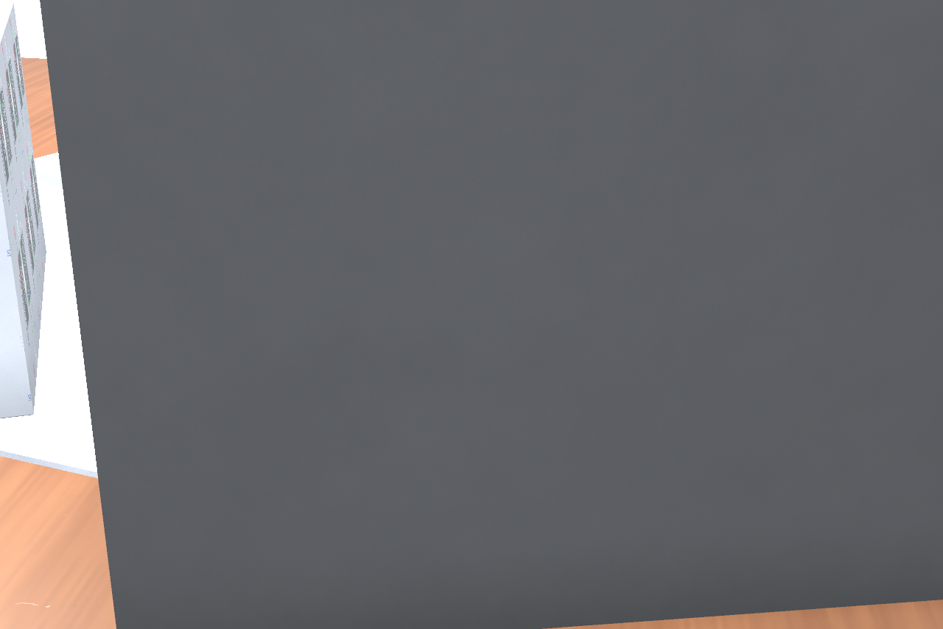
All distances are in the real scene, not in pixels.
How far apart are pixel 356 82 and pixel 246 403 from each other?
10.4cm

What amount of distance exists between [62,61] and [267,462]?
0.437 feet

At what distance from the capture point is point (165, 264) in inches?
12.85

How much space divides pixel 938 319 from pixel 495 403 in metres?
0.146

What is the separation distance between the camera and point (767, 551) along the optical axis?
0.399 m

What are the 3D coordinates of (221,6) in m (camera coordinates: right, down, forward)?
(-0.066, -0.081, 0.300)

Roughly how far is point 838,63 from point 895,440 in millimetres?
134

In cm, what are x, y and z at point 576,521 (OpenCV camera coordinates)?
(3.5, 6.9, 38.3)

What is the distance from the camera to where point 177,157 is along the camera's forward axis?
315 millimetres

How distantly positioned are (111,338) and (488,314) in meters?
0.111

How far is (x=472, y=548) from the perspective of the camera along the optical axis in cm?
38.1

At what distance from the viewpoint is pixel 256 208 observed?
12.74 inches

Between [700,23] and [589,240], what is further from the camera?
[589,240]

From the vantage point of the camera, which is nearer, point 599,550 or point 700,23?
point 700,23

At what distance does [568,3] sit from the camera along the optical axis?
1.026ft

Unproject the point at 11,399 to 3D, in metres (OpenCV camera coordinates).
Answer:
(-0.209, 0.039, 0.521)

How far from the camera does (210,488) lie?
0.358m

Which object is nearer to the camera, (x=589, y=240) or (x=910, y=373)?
(x=589, y=240)

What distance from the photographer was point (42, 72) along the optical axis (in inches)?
47.35

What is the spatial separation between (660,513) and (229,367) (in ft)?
0.498

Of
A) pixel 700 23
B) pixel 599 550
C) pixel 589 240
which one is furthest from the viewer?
pixel 599 550

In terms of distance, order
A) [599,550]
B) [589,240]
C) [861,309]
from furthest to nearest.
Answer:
[599,550]
[861,309]
[589,240]

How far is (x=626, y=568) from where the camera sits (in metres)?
0.393
